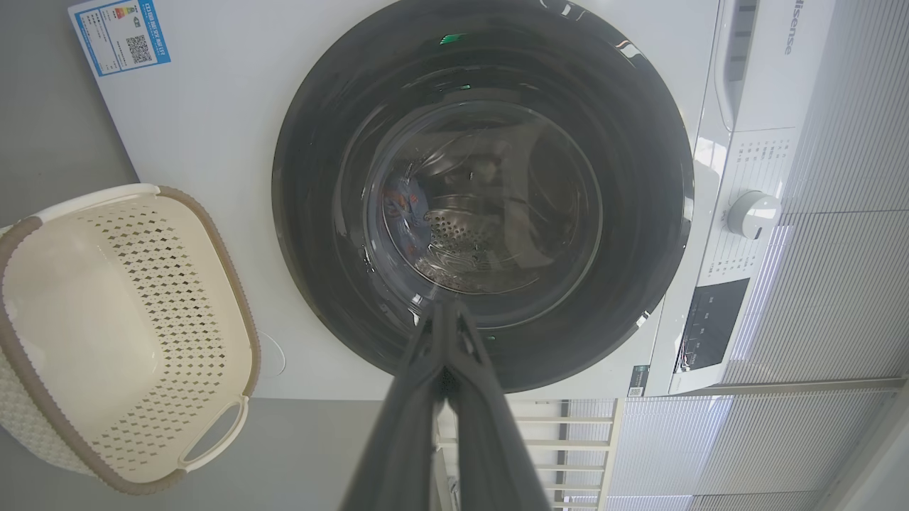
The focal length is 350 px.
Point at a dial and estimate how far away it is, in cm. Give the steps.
Pixel: (753, 213)
Opposite edges: (744, 236), (761, 192)
Size in pixels = sqrt((761 - 744)^2 + (236 - 192)^2) = 47 px
Physical size ≈ 5.4 cm
Depth = focal length * physical size / size in pixels = 350 * 5.4 / 47 = 40.2 cm
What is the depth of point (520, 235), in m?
0.472
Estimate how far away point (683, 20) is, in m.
0.326
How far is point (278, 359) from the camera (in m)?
0.566
